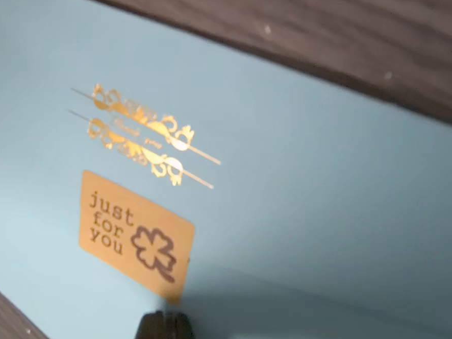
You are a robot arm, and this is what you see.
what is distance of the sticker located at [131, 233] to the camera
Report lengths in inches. Depth: 3.5 in.
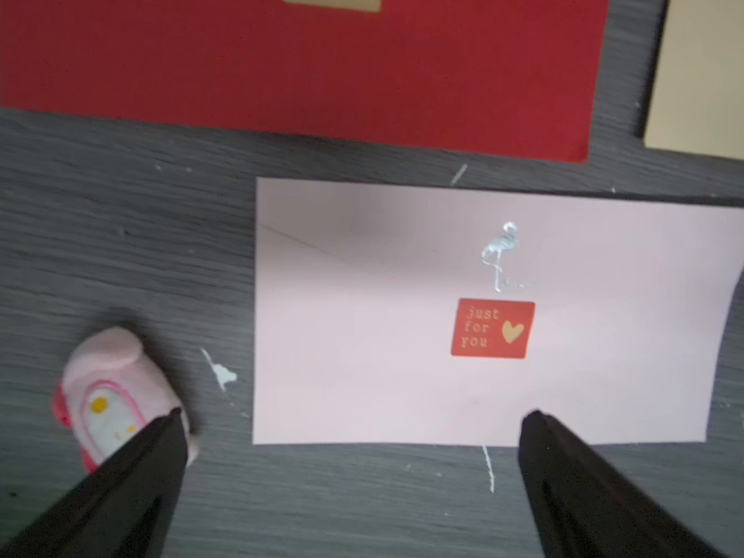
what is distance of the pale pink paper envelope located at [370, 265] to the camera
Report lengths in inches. Depth: 6.0 in.
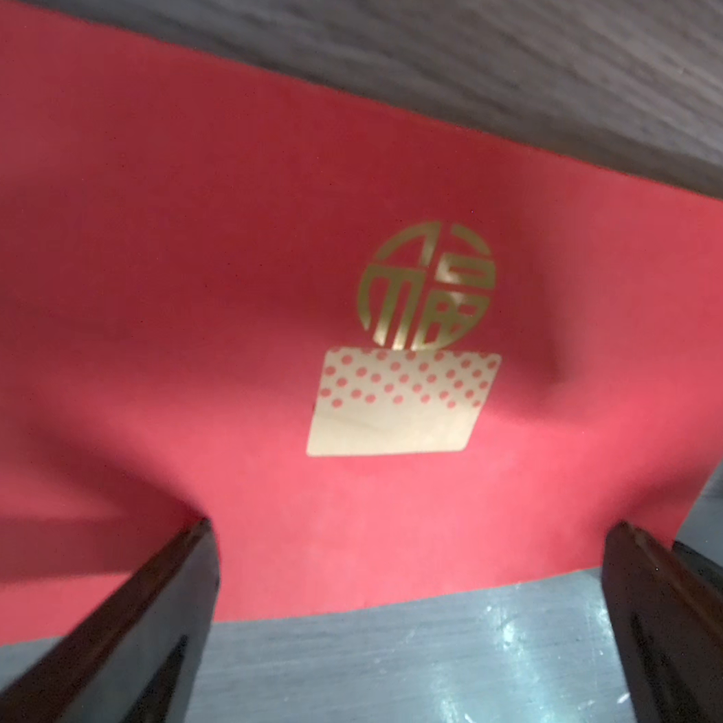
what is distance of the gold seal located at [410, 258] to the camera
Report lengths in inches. Depth: 3.0 in.
